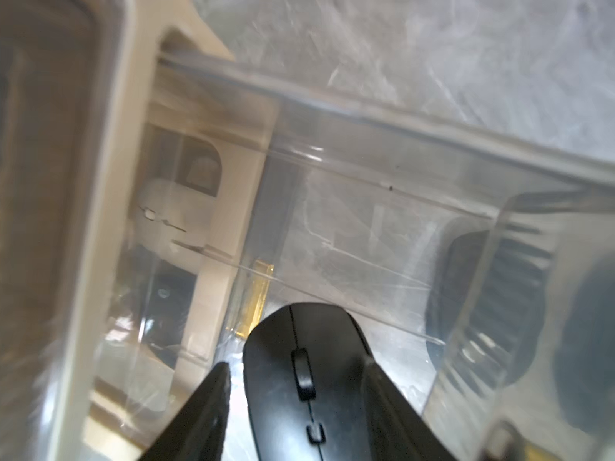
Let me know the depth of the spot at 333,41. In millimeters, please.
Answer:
about 199 millimetres
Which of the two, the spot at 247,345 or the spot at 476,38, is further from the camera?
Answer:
the spot at 476,38
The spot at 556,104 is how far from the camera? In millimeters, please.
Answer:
about 175 millimetres
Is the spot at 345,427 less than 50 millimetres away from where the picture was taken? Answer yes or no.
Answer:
no
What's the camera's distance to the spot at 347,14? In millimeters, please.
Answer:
about 196 millimetres
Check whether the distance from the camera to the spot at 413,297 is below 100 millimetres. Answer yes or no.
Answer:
no
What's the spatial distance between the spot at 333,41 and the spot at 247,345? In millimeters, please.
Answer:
about 207 millimetres
